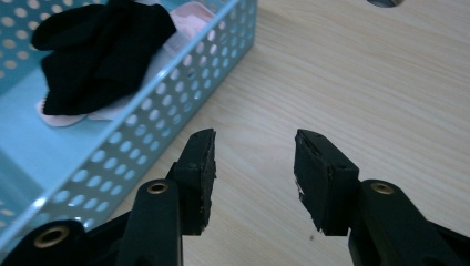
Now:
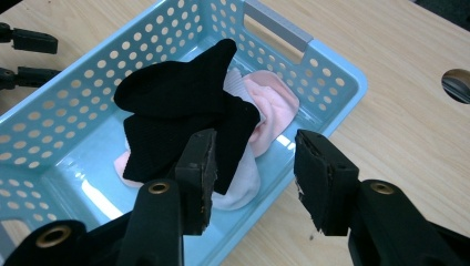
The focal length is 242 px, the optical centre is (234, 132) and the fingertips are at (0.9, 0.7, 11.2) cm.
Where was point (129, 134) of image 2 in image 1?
[48, 74]
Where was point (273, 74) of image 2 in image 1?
[196, 3]
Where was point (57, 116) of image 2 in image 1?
out of view
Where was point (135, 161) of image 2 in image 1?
[55, 96]
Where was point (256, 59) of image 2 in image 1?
out of view
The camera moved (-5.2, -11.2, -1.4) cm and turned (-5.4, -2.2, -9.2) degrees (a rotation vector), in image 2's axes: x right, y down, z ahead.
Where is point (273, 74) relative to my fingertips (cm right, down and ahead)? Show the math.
Match in image 1: (196, 3)
Lens distortion: small
Corrected for the turn = (196, 3) rotated by (5.4, 2.2, 9.2) degrees = (228, -31)
Disparity in y = -31 - 74 = -105 px
Pixels from centre = -31 - 132 = -163 px
Depth = (focal length × move down - pixels from centre × move ahead) / disparity = (242 × (-11.2) - (-163) × (-1.4)) / (-105) = (-2710.4 - 228.2) / (-105) = -2938.6 / (-105) = 28.0 cm
Right of the camera = (x - centre x) × depth / focal length = (273 - 234) × 28.0 / 242 = 4.5 cm
Down from the camera = (y - centre y) × depth / focal length = (74 - 132) × 28.0 / 242 = -6.7 cm
From the fingertips = (right, down, depth) - fingertips = (4.5, -6.7, 28.0) - (0.9, 0.7, 11.2) = (3.6, -7.4, 16.8) cm
Would the fingertips close on that exact spot? no
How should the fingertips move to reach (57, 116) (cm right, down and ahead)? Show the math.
Match in image 1: out of view, so can't triangulate
Depth by eye ≈ 23.2 cm
Right of the camera ≈ -17.2 cm
Down from the camera ≈ -1.5 cm
From the fingertips = (right, down, depth) - fingertips = (-17.2, -1.5, 23.2) - (0.9, 0.7, 11.2) = (-18.1, -2.2, 12.0) cm
Would the fingertips close on that exact spot? no
